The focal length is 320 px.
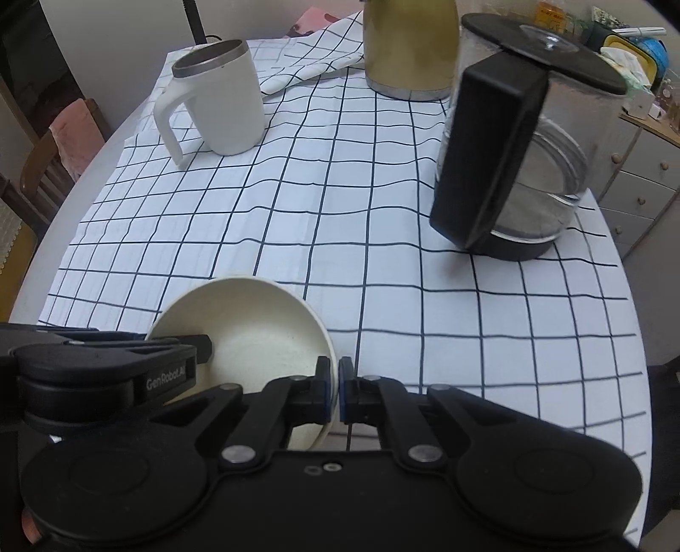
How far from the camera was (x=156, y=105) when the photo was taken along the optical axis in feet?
0.874

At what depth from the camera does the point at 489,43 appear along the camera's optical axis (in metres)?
0.119

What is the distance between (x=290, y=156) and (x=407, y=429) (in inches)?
12.90

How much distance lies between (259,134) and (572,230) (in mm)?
374

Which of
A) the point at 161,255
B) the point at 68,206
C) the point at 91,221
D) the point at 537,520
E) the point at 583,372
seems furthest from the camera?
the point at 68,206

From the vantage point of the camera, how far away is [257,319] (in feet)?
0.574

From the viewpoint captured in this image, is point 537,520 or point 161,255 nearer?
point 537,520

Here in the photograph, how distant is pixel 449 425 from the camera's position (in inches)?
2.88

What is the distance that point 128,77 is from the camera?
0.656 meters

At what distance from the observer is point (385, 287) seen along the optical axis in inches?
9.67

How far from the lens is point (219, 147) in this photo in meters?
0.342

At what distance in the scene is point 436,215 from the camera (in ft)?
0.584

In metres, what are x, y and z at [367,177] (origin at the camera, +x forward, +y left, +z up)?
(0.306, -0.033, 0.112)

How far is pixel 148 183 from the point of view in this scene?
0.351 metres

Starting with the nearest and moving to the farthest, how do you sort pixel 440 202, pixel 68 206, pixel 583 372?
pixel 440 202, pixel 583 372, pixel 68 206

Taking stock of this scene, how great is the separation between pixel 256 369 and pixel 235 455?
122mm

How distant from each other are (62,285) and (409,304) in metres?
0.405

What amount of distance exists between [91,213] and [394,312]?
424 mm

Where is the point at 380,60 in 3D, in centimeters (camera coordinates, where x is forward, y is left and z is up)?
(35.0, -6.4, 31.6)

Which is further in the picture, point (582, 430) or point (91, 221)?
point (91, 221)

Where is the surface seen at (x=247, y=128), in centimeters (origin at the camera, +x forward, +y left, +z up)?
(32.8, 10.2, 18.9)

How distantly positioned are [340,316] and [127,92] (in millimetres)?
1048

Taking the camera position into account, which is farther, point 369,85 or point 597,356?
point 369,85
